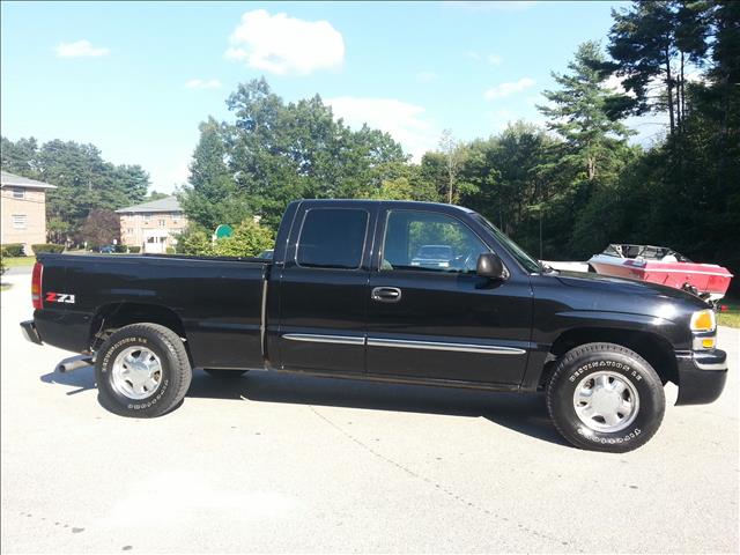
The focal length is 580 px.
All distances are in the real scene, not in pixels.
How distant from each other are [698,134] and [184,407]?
27.8 meters

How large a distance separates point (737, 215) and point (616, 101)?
1192cm

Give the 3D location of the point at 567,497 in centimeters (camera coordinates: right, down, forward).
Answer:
(126, 141, 368)

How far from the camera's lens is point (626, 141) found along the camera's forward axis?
154 ft

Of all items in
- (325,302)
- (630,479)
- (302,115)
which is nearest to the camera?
(630,479)

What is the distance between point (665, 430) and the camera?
197 inches

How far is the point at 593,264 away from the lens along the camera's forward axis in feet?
54.4

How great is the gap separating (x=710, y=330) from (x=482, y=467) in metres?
2.13

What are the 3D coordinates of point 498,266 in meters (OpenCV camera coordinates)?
(1.01, -0.09, 4.53)

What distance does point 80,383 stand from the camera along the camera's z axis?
20.7 ft

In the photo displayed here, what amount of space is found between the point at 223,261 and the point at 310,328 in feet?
3.64

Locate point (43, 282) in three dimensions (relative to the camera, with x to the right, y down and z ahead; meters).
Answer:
(-3.03, 0.05, 5.35)

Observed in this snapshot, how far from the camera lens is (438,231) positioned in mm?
4855

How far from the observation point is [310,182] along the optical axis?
153ft

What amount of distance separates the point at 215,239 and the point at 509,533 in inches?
831

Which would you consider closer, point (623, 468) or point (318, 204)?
point (623, 468)

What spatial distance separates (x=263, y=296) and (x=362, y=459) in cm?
163

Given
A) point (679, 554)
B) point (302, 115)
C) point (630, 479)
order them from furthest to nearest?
point (302, 115), point (630, 479), point (679, 554)

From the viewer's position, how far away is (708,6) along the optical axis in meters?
25.5

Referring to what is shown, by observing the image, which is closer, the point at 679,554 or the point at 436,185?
the point at 679,554

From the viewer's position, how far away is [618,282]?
4.72 m

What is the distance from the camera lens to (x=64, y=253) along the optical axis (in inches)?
216

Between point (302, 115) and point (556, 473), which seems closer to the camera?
point (556, 473)
